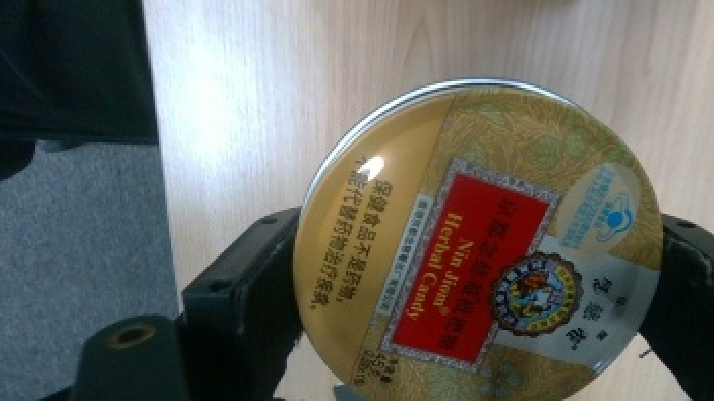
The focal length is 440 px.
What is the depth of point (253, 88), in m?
0.217
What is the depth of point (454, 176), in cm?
7.3
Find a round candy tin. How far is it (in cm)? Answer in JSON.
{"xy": [477, 257], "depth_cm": 7.8}
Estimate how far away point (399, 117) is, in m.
0.070
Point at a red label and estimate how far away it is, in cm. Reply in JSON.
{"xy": [489, 220], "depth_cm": 7.6}
